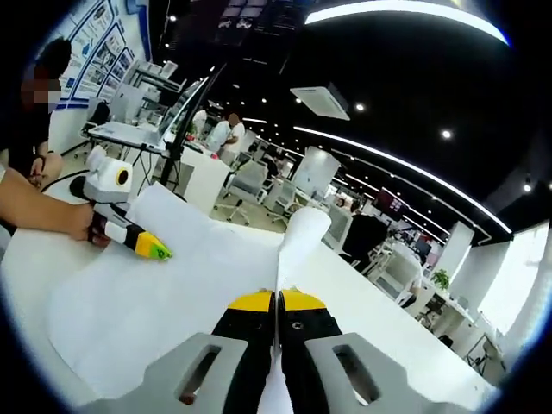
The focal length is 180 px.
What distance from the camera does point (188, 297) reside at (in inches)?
8.21

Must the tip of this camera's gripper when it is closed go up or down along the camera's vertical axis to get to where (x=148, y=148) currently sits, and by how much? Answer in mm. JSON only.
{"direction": "up", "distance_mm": 227}

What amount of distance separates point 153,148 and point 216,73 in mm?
391

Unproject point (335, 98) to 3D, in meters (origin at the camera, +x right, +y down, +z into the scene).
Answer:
(0.969, -1.829, 2.485)

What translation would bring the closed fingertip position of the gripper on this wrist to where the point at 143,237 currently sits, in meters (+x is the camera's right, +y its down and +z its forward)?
(-0.220, -0.011, 0.101)

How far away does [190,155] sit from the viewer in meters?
1.672

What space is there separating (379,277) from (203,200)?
235.1 cm

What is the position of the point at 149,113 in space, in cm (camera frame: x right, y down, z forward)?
(-319.9, -242.9, 327.7)

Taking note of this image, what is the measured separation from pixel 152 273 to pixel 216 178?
1.824 m

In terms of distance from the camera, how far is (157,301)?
0.646 feet

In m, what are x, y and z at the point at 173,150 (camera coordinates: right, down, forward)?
(-0.390, -0.225, 0.587)

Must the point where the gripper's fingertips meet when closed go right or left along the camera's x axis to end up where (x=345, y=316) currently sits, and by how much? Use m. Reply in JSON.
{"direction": "right", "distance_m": 0.172}

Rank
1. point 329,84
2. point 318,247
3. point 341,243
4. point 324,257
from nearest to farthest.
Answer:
point 324,257
point 318,247
point 341,243
point 329,84

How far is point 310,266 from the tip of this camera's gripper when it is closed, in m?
0.527

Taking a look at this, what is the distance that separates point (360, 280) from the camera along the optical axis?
716mm

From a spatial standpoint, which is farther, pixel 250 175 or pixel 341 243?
pixel 250 175

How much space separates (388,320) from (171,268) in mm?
669

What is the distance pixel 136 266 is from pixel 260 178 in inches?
113.92

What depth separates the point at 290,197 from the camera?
12.550 feet

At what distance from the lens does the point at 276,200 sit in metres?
4.086

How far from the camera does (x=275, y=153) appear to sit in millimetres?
4834

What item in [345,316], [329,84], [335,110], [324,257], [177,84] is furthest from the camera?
[177,84]

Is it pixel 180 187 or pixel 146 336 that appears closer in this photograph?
pixel 146 336

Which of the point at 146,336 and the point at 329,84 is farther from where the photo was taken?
the point at 329,84

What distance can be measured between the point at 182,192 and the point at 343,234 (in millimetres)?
1768

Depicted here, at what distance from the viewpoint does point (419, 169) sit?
2942 mm

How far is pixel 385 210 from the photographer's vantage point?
254.5 centimetres
